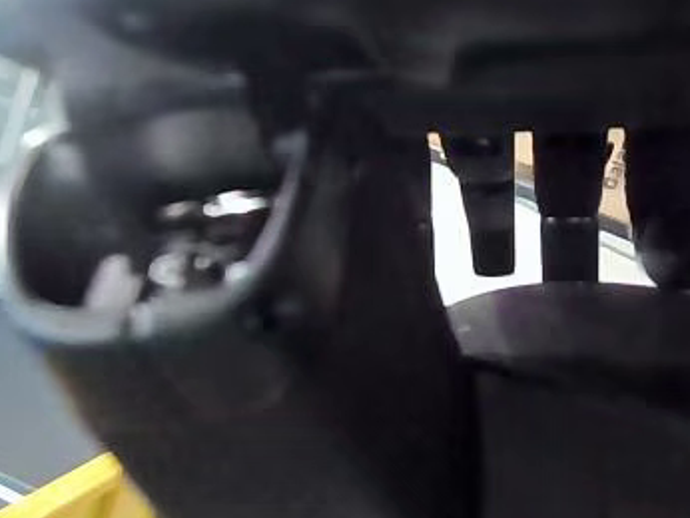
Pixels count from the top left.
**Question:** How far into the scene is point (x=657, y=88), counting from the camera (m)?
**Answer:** about 0.055 meters

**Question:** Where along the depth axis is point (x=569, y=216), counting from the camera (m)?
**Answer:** about 0.149 meters

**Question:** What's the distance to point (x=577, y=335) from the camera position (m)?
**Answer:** about 0.081 meters

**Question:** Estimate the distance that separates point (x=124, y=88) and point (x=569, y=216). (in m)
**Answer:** about 0.118 meters

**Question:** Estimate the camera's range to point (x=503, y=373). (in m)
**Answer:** about 0.074 meters

